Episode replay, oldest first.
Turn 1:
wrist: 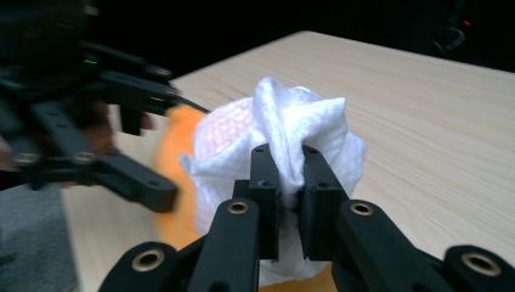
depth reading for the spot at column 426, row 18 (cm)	129.5
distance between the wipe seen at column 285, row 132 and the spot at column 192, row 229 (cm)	6.2
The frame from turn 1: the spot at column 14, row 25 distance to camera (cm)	12.8
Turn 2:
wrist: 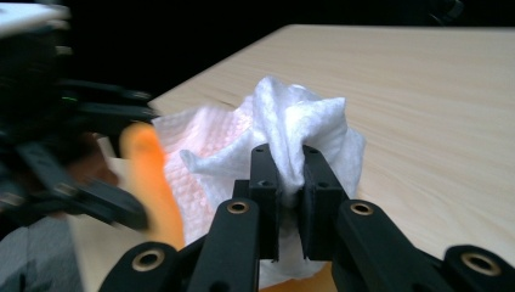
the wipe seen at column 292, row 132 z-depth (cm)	9.7
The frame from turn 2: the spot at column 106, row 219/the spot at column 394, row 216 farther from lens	spot at column 394, row 216
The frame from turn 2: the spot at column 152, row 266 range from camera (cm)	5.4
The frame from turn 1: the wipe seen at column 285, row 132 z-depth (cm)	9.7
